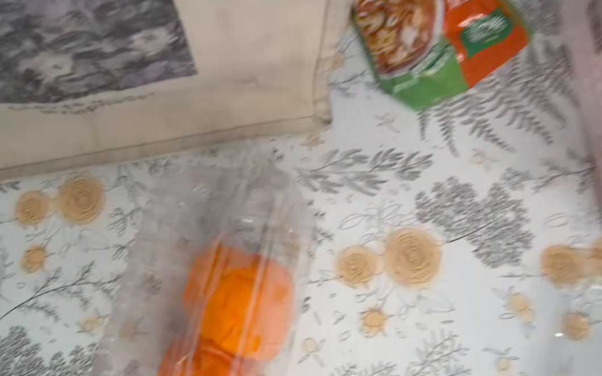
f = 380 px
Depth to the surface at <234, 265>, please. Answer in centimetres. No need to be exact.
Roughly 22 cm.

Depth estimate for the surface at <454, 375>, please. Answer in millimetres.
Depth: 286 mm.

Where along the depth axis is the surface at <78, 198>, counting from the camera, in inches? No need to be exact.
Depth: 11 in.

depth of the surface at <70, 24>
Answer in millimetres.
170 mm, roughly.

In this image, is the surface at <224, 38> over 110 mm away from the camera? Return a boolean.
true

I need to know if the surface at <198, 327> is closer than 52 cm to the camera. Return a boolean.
true

